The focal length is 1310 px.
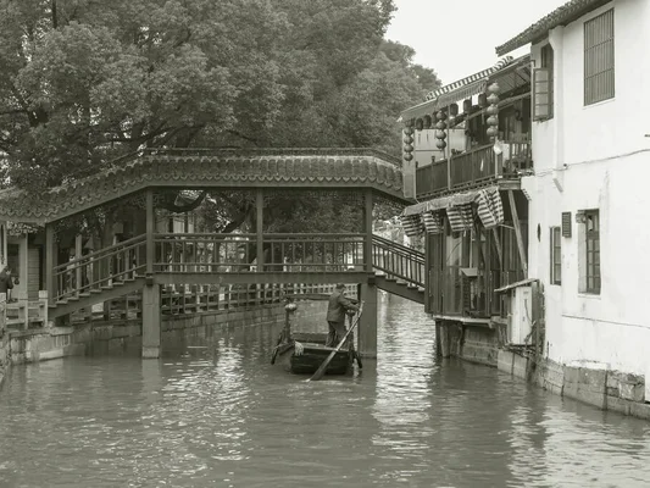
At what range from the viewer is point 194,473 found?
17.1m

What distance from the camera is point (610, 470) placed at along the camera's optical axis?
16840mm

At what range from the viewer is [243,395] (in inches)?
1000

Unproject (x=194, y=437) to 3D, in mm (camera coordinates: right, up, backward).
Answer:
(-1994, -2954, -20052)

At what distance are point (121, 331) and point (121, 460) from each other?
21320mm

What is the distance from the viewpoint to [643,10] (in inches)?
800

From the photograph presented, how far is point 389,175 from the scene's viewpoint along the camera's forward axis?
3358 centimetres

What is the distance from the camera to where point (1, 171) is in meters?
35.2

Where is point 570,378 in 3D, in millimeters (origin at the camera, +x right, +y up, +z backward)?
(4322, -2376, -23068)

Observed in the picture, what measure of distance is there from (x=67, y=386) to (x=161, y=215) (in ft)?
68.3

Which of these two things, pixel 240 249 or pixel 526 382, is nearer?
pixel 526 382

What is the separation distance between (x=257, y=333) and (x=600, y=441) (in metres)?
27.3

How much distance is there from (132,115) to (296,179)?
4.46 meters

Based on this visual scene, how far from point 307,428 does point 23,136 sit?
1580cm

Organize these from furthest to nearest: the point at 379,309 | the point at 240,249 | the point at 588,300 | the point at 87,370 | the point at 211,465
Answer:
1. the point at 379,309
2. the point at 240,249
3. the point at 87,370
4. the point at 588,300
5. the point at 211,465

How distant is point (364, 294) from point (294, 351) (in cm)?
479

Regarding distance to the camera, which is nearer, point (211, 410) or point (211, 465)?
point (211, 465)

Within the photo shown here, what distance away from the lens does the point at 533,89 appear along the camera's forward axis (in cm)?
2499

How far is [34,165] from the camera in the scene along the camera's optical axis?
33699mm

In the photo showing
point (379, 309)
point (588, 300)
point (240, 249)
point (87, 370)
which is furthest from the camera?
point (379, 309)

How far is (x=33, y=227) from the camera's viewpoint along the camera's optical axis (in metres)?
34.2

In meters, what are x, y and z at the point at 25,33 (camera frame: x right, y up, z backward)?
(-7.45, 5.23, -32.64)

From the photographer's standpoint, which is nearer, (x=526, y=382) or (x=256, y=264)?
(x=526, y=382)
